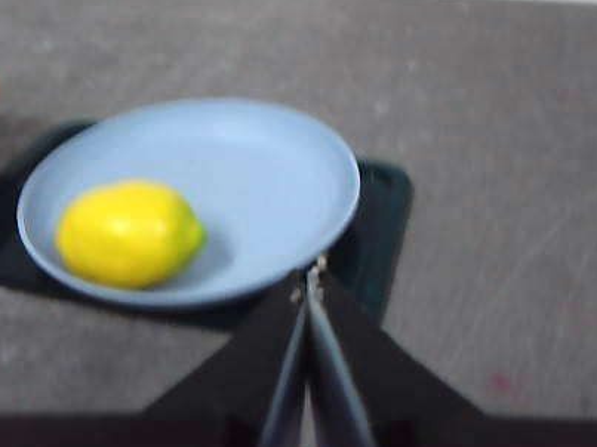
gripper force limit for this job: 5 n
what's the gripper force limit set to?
5 n
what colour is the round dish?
the round dish is light blue.
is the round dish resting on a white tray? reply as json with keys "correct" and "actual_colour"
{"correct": false, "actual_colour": "black"}
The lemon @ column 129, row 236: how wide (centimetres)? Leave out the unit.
7.4
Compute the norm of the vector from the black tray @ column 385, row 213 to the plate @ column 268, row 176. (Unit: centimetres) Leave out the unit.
8.1
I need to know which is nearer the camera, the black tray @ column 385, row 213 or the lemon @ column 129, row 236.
lemon
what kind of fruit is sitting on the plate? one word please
lemon
